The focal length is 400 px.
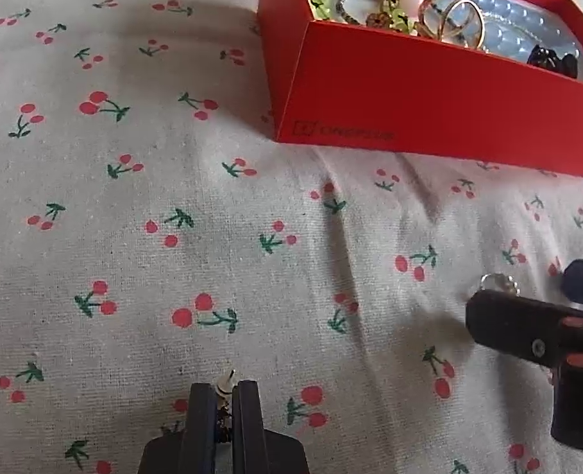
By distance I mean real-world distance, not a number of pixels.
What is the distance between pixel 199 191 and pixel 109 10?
0.114 meters

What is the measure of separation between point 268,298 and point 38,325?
0.229ft

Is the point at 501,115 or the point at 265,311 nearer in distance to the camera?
the point at 265,311

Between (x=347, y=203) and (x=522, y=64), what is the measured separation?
3.41 inches

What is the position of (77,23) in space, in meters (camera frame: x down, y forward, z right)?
(-0.100, 0.184, -0.094)

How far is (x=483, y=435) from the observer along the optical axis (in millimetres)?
135

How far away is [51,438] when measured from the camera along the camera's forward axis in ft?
0.353

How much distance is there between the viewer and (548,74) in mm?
156

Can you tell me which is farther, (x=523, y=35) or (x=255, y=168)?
(x=523, y=35)

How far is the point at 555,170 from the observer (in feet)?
0.687

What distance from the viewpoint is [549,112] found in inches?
6.89

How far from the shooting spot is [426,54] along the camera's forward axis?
0.148m

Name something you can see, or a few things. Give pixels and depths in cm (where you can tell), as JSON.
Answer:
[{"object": "ring", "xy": [498, 282]}, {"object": "box", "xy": [440, 103], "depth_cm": 16.9}, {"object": "small gold earring", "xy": [226, 385]}]

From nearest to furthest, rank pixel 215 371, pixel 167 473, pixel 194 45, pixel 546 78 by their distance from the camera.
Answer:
1. pixel 167 473
2. pixel 215 371
3. pixel 546 78
4. pixel 194 45

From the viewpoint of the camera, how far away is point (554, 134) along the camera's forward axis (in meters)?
0.187

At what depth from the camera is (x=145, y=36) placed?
0.187 meters

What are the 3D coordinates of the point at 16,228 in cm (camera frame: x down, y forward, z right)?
(-0.4, 13.2, -8.7)

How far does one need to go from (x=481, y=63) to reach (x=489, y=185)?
58 mm
